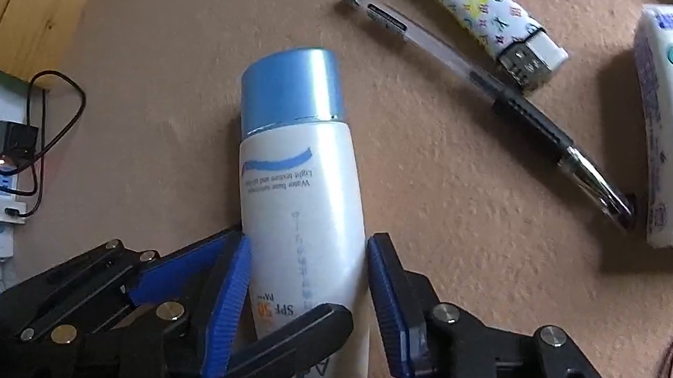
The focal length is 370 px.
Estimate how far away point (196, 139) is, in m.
0.184
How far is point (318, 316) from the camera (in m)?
0.093
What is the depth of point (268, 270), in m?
0.114
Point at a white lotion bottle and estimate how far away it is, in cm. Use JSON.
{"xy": [300, 196], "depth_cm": 11.4}
